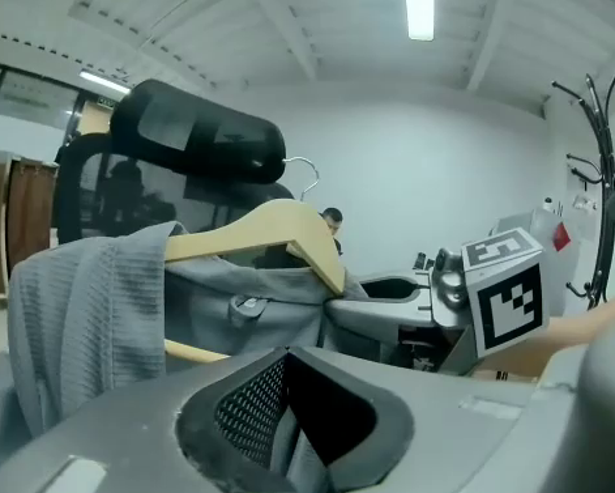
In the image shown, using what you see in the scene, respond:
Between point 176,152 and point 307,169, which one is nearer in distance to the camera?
point 176,152

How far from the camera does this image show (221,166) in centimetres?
35.7

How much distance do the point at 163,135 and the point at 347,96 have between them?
7.139 ft

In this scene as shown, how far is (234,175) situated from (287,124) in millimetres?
2042

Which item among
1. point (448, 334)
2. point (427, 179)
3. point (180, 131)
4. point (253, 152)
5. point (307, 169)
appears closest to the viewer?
point (448, 334)

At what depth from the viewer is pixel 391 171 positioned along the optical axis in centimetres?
168.8

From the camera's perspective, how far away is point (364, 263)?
176.6 centimetres

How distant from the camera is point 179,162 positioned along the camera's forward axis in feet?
1.008

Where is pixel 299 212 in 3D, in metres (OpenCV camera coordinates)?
(-0.007, -0.033, 0.187)

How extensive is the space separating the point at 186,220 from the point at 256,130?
0.245 meters

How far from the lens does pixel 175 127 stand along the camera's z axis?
0.917 feet

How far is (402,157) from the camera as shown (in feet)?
5.414

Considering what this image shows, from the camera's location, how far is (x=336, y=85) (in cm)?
182.8

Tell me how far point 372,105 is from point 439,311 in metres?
2.225

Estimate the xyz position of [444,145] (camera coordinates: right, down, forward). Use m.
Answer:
(1.267, -0.893, 1.525)

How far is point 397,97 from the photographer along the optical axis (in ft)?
5.364

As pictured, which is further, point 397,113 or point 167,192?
point 397,113

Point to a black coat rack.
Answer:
[602,154]
